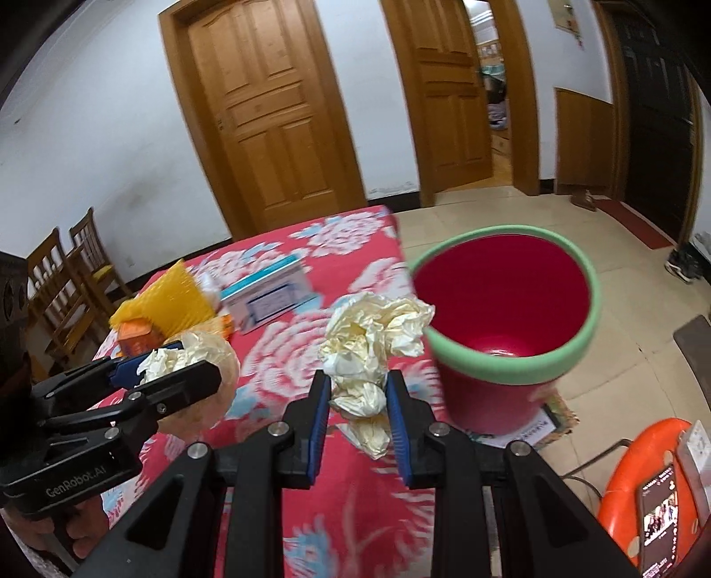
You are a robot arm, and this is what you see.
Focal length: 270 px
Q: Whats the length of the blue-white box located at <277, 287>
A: 8.6 cm
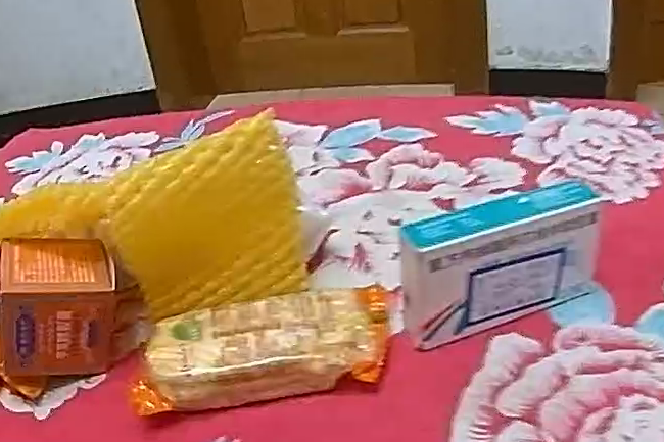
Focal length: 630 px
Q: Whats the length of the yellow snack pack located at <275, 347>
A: 9.7 cm
